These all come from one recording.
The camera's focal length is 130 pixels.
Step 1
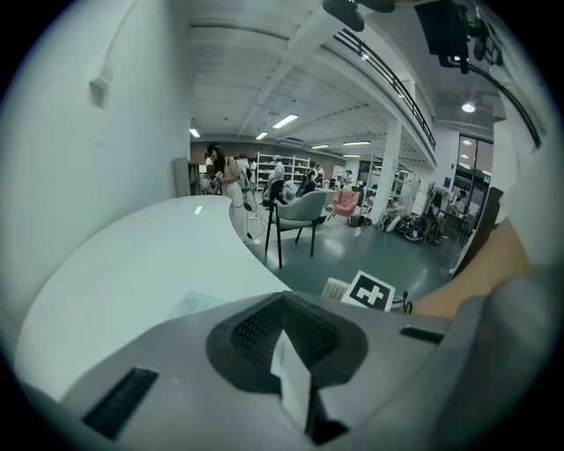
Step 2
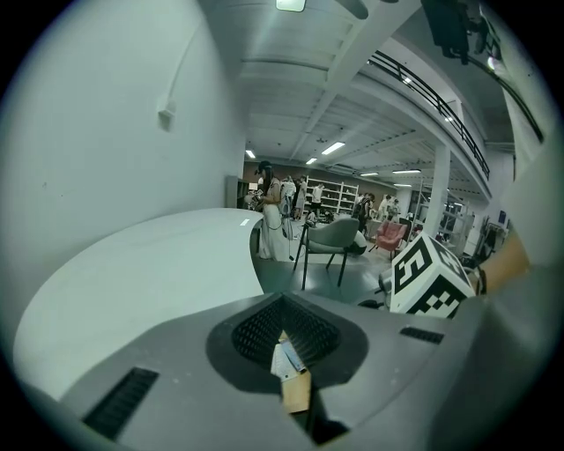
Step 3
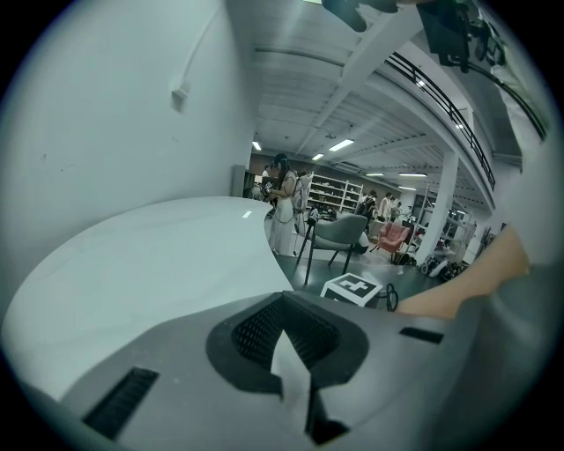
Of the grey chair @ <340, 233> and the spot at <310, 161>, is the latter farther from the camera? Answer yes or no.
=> Yes.
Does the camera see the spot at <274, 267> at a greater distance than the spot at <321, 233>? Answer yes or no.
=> No.
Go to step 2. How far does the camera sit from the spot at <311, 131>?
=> 2.96m.
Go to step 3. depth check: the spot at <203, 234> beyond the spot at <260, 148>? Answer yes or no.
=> No.
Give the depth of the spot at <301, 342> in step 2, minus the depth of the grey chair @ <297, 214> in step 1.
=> -1.04m.
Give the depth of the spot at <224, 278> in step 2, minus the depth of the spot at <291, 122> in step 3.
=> -2.64m.
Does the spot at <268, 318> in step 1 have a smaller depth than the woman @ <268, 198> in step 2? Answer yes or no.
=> Yes.
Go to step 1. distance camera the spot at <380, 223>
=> 2.43m.
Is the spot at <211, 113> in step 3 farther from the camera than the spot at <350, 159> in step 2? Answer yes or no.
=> No.
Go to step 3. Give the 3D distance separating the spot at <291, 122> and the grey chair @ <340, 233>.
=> 3.30m.
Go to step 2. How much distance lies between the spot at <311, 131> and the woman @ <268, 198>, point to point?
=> 2.53m.
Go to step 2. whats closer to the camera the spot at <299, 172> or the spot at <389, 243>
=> The spot at <389, 243>.
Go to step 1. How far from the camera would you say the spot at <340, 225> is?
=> 2.93m.
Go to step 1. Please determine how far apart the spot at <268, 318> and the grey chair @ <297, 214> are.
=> 1.06m.
